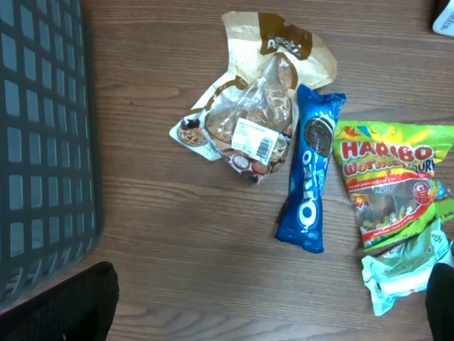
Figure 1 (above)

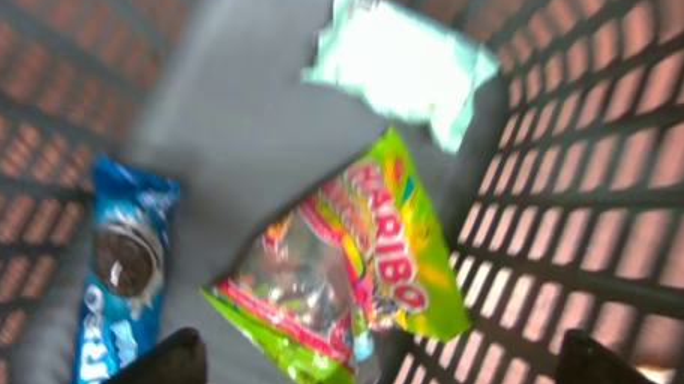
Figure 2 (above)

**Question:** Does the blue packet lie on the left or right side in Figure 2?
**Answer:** left

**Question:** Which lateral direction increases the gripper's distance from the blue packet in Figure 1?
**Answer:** left

